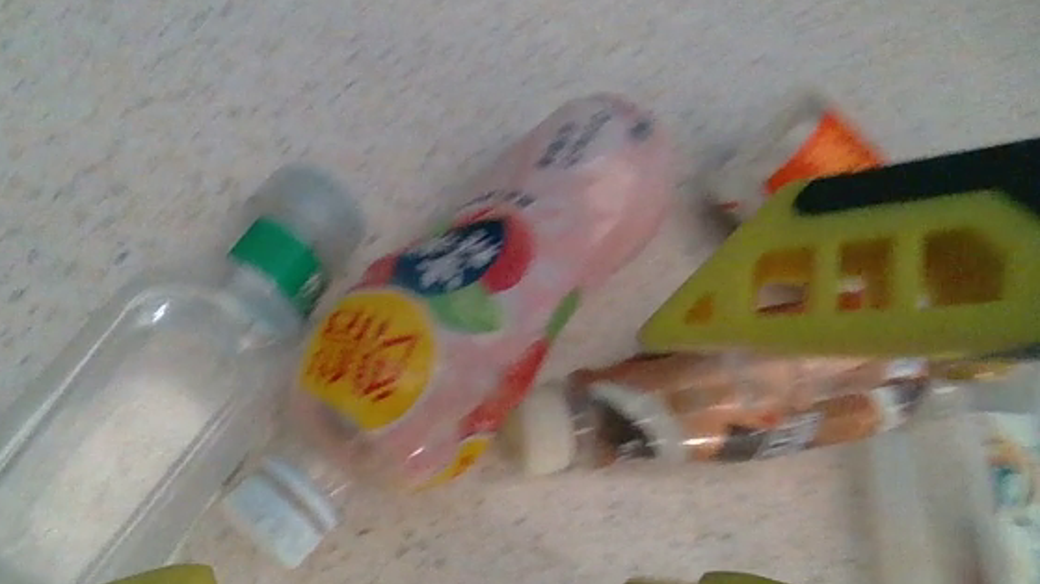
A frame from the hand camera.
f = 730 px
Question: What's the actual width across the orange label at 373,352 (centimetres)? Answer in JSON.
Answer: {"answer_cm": 3.8}

